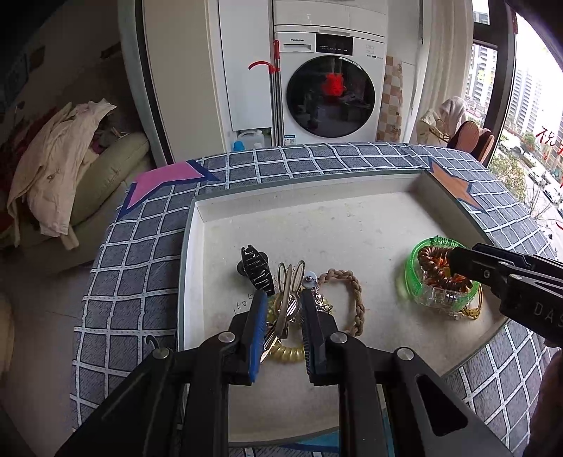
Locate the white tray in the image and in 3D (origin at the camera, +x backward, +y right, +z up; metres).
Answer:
[317, 218], at (-0.222, 0.034, 0.023)

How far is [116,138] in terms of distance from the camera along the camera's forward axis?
674 millimetres

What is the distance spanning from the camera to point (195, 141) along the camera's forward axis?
2.713ft

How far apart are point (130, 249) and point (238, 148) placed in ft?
3.20

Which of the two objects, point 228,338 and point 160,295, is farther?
point 160,295

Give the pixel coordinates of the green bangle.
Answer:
(412,267)

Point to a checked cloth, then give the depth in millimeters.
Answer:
(134, 253), 207 millimeters

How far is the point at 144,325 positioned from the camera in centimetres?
15.0

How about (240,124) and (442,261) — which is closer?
(442,261)

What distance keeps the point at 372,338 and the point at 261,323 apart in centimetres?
9.4

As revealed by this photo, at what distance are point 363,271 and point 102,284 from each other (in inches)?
10.72

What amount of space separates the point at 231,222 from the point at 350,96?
1.13 m

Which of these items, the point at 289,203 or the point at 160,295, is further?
the point at 289,203

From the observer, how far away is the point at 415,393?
4.6 centimetres

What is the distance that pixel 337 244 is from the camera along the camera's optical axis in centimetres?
19.8

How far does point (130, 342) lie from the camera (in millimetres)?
140

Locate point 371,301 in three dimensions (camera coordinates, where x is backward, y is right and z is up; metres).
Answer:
(-0.159, 0.070, -0.049)

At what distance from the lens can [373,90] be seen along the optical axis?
0.92m

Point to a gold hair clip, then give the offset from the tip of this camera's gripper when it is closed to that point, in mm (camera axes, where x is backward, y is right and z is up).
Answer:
(287, 299), offset (-10, 3, -4)

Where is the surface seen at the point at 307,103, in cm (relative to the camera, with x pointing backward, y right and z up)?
(-97.2, 12.3, 72.1)

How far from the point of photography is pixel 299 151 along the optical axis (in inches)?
12.69
